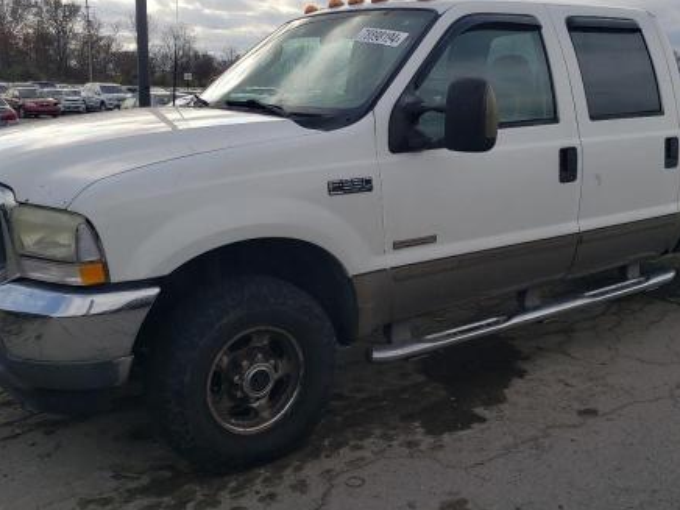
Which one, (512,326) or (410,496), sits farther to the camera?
(512,326)

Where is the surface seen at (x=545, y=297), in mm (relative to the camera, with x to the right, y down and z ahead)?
(1595, 328, 5994)

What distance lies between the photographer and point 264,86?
409 centimetres

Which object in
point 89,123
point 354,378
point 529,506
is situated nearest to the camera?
point 529,506

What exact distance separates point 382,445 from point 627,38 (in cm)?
285

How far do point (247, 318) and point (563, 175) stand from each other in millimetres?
1962

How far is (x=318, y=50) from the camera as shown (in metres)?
4.06

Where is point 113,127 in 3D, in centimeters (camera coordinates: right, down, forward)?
(-101, -57, 356)

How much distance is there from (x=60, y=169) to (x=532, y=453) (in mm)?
2335

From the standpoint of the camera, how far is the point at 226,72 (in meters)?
4.66

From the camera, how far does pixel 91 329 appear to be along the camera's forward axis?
2881 millimetres

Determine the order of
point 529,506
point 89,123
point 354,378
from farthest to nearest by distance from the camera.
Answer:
point 354,378, point 89,123, point 529,506

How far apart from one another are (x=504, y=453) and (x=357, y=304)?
3.12 feet

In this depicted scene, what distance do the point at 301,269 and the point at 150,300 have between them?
2.67 ft

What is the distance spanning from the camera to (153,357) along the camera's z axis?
3.16 meters

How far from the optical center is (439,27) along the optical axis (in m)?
3.74

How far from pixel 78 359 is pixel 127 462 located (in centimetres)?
87

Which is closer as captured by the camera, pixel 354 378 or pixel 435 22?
pixel 435 22

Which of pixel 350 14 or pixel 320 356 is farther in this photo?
pixel 350 14

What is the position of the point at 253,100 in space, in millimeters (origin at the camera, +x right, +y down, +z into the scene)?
(-431, -775, 3958)

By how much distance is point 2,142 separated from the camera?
11.5ft

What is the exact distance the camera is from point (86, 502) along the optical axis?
10.7ft

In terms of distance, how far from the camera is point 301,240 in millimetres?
3319
